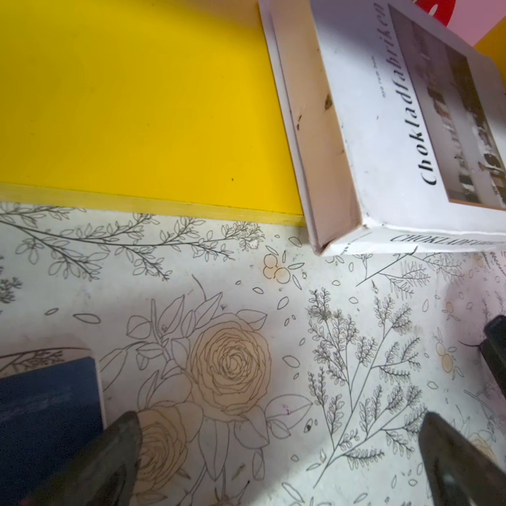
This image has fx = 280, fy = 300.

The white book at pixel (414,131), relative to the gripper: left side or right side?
That's right.
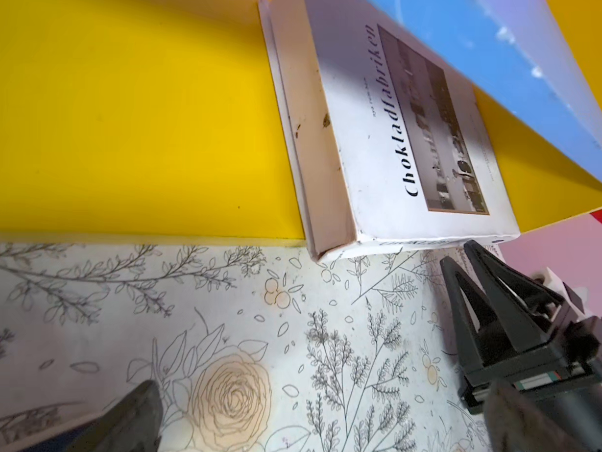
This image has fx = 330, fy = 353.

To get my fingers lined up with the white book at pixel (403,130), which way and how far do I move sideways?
Approximately 5.7 cm right.
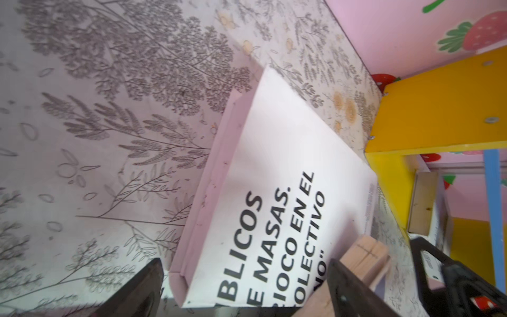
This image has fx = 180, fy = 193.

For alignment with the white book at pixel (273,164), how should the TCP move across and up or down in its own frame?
Move 2.3 cm right and 2.8 cm up.
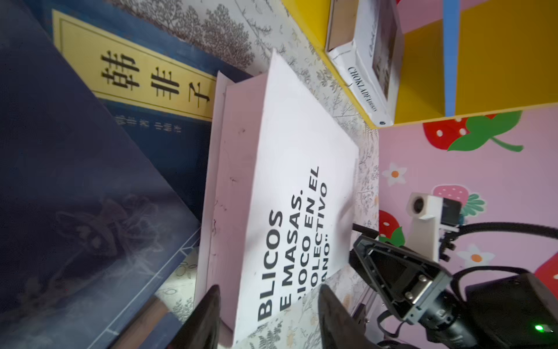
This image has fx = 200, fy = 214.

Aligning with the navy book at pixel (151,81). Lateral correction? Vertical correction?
Move the gripper 6.8 cm left and 8.6 cm up.
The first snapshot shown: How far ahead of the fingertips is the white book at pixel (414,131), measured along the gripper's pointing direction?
Around 11.9 cm to go.
